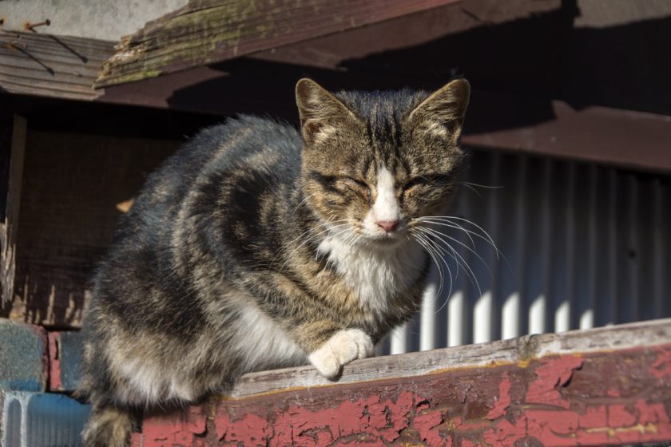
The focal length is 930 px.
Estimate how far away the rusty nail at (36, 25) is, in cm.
353.4
